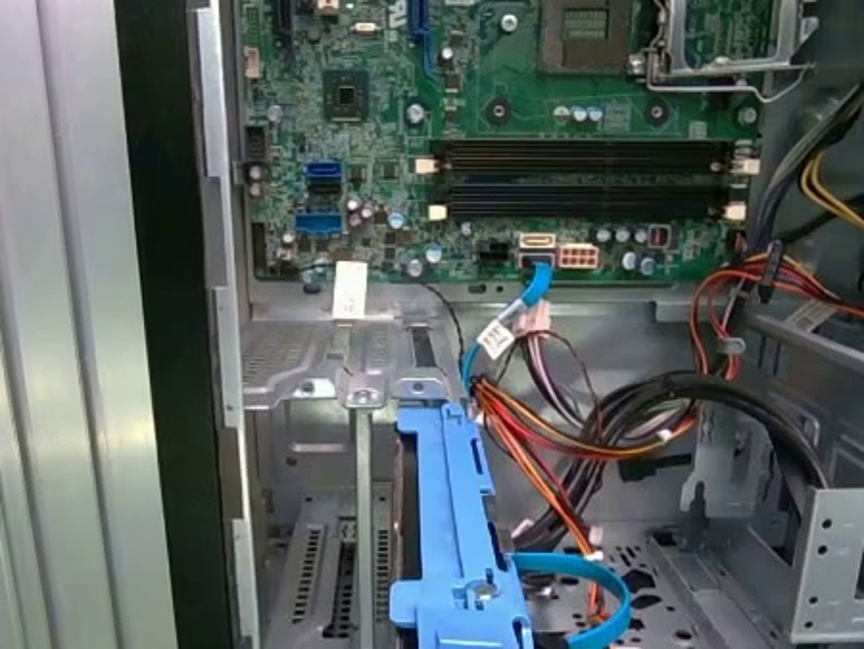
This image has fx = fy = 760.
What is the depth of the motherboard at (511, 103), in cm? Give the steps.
Actual size ≈ 24.5 cm
Endpoints: (244, 103), (761, 103)
Size in pixels = 761 - 244 = 517 px
Depth = focal length * actual size / size in pixels = 760 * 24.5 / 517 = 36.0 cm
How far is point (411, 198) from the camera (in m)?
0.370
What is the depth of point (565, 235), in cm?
37.4
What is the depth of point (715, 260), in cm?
38.2
